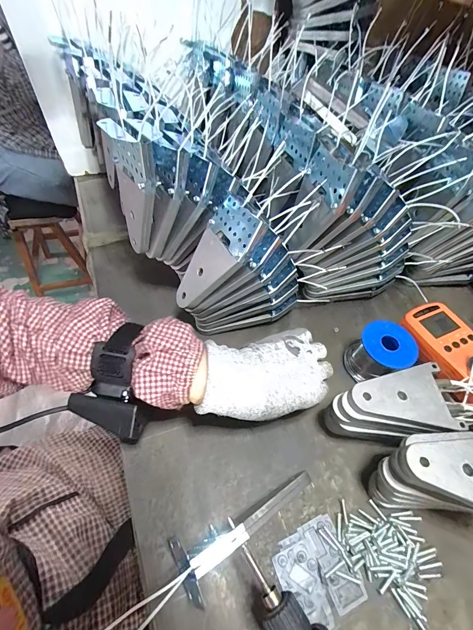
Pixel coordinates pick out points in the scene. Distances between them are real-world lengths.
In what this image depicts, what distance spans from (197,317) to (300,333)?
0.130 m

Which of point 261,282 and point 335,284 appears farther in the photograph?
point 335,284

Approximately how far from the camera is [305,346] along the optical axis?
1.017 ft

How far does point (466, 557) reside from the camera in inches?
11.42

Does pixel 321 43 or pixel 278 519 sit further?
pixel 321 43

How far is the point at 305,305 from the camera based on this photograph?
449 mm

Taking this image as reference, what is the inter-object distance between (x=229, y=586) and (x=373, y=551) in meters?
0.136

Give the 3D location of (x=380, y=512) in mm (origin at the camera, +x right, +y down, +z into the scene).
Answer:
(144, 198, 302)

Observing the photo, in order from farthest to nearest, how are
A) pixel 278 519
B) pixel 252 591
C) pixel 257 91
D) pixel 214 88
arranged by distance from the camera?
1. pixel 214 88
2. pixel 257 91
3. pixel 278 519
4. pixel 252 591

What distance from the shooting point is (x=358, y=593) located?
0.267m

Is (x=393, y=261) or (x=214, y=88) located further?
(x=214, y=88)

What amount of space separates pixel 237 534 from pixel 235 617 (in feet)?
0.293

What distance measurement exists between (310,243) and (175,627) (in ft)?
1.236

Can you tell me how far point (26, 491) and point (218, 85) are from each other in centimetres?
64.1

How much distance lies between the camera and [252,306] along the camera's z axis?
37.8 centimetres

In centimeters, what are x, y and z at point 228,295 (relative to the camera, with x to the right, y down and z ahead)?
(-1.0, -2.3, 34.8)

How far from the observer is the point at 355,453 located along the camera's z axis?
33.5 cm

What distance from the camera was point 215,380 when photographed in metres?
0.258

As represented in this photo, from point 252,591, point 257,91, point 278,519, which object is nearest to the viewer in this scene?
point 252,591

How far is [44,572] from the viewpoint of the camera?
1.070ft

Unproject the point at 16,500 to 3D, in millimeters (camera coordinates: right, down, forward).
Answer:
(-269, 227, 369)

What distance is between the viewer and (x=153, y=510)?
0.289 metres

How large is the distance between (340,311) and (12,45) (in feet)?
3.499
